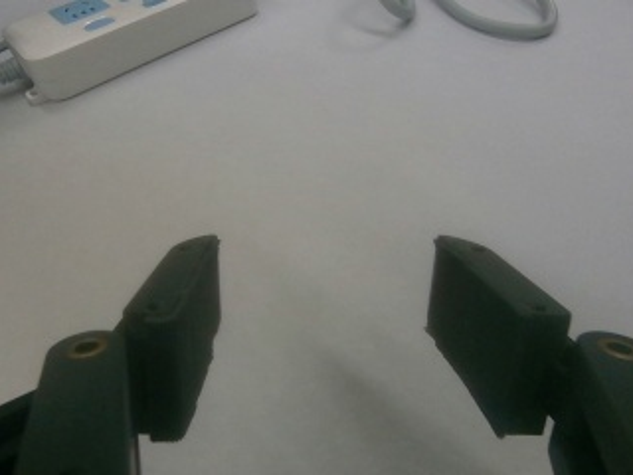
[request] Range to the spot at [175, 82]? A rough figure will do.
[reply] 0.26 metres
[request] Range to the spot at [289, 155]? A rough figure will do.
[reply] 0.21 metres
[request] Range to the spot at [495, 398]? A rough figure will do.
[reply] 0.08 metres
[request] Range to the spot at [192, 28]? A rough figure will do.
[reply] 0.28 metres
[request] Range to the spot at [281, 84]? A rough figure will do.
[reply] 0.25 metres
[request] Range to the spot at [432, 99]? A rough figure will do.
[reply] 0.24 metres
